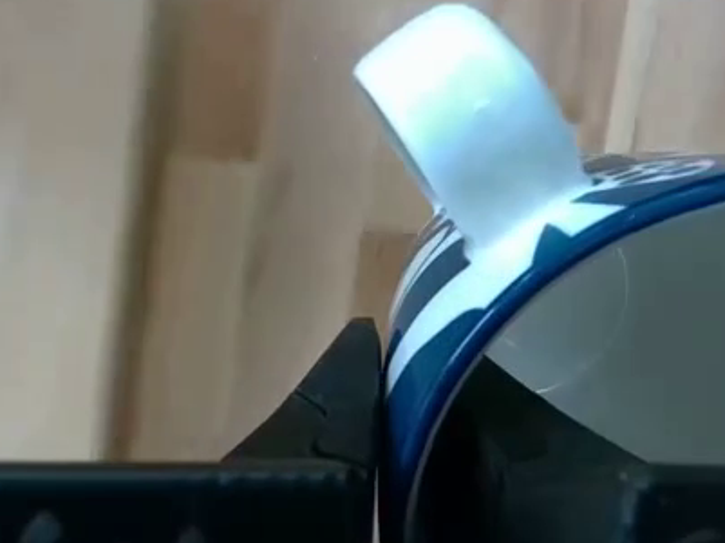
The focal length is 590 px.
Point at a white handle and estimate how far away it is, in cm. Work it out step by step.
Position in the image: (480, 131)
Edge pixels: (407, 165), (537, 77)
Size in pixels = sqrt((537 - 407)**2 + (165 - 77)**2) = 157 px
Actual size ~ 2.1 cm
Distance = focal length * actual size / size in pixels = 590 * 2.1 / 157 = 7.9 cm
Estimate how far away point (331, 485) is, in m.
0.04
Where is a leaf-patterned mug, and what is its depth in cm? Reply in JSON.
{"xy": [684, 288], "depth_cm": 11.3}
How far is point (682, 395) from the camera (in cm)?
11.8
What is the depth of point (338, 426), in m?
0.07
